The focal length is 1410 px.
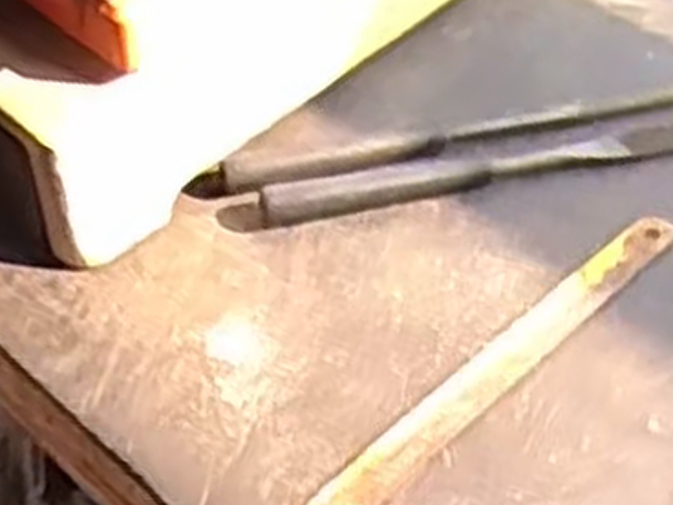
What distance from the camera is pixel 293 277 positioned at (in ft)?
1.14

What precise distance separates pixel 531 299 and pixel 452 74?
0.08m

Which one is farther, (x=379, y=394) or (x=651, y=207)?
(x=651, y=207)

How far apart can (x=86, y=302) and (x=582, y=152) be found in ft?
0.44

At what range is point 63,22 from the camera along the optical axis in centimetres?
32.5

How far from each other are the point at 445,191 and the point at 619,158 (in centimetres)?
4.8

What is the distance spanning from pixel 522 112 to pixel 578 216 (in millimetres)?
38

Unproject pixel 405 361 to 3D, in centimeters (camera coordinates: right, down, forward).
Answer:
(1.6, 2.5, 32.8)

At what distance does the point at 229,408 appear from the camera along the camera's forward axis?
1.051ft

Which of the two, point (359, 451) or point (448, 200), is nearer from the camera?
point (359, 451)

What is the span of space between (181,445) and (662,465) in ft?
0.35

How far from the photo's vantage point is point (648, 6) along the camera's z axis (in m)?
0.41

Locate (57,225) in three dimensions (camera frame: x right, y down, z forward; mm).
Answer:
(-67, -6, 338)

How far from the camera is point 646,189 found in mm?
362

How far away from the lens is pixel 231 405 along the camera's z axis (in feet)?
1.05

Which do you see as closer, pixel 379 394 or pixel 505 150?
pixel 379 394

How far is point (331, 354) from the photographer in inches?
12.98

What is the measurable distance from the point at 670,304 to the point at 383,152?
0.270 feet

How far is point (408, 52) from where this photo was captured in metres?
0.40

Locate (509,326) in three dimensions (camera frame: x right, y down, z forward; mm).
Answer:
(41, 18, 335)

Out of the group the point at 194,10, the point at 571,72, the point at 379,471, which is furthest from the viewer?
the point at 571,72

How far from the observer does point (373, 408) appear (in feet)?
1.05

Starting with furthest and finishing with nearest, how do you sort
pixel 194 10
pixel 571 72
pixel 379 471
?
pixel 571 72
pixel 194 10
pixel 379 471
